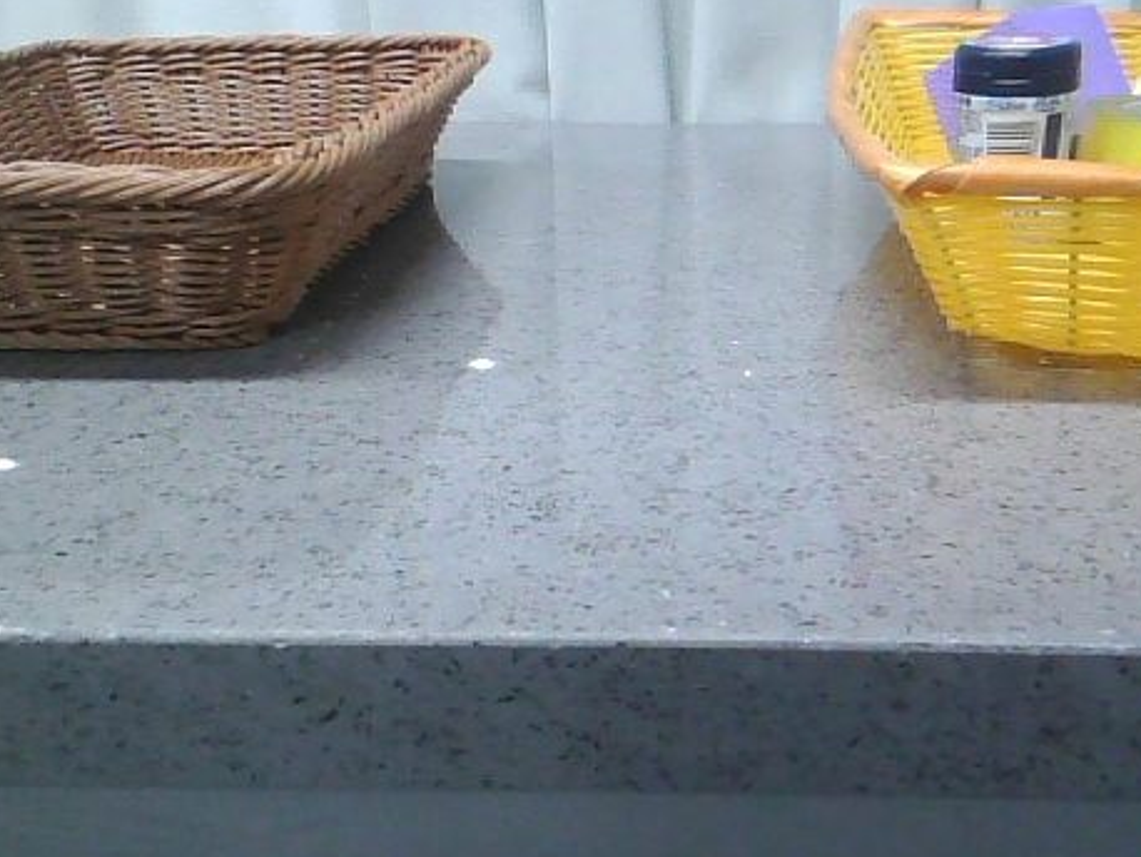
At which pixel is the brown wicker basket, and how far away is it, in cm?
(322, 130), 65.8 cm
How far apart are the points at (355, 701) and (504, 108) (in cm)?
65.2
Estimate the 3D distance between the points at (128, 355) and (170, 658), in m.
0.185
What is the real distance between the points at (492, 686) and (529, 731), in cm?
1.3
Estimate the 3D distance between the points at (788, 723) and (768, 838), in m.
0.051
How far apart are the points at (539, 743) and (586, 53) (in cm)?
64.9
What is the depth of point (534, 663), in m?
0.254
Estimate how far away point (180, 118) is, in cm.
66.2
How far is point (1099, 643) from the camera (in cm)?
25.2
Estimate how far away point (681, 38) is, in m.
0.841
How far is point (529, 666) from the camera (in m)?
0.254
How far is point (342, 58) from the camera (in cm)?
65.5
